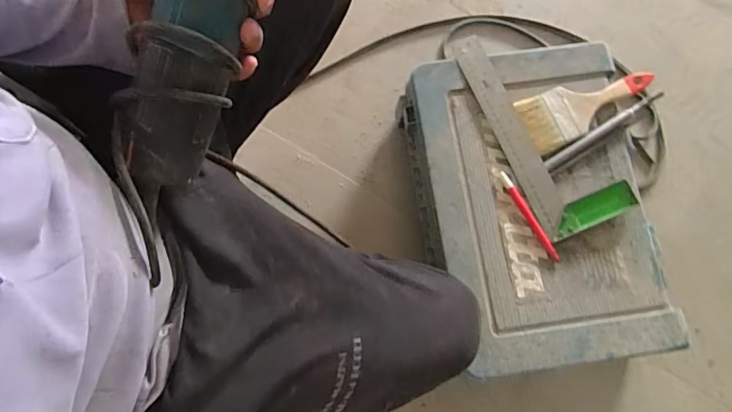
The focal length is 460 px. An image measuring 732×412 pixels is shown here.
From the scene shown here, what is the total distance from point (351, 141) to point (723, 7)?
69.0 cm

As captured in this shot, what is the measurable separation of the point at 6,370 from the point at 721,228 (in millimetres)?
859

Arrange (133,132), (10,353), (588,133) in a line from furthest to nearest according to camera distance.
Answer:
(588,133), (133,132), (10,353)

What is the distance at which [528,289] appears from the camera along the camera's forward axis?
1.918 feet

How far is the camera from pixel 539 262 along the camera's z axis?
1.950ft

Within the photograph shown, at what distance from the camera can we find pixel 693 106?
771 millimetres

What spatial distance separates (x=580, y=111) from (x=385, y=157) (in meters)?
0.28

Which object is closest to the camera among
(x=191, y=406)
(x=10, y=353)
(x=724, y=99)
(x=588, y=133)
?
(x=10, y=353)

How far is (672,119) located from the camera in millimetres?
765

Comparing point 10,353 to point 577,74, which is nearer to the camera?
point 10,353

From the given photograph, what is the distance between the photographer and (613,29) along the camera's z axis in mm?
787

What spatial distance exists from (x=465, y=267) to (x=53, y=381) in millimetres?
457

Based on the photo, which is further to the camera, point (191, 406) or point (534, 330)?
point (534, 330)

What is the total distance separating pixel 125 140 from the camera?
335mm

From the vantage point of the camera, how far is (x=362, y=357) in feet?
1.41

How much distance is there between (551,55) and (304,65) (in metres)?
0.38

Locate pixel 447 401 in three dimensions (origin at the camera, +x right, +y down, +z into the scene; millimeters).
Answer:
(121, 290, 685)

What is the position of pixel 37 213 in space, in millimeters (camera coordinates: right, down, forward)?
(-171, 4, 244)

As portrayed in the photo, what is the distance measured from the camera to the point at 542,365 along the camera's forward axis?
1.834 feet

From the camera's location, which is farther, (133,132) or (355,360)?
(355,360)

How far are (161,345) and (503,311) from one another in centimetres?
39.2

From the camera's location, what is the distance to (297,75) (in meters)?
0.48

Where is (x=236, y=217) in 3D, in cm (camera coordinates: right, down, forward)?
(-11.7, 1.1, 41.8)
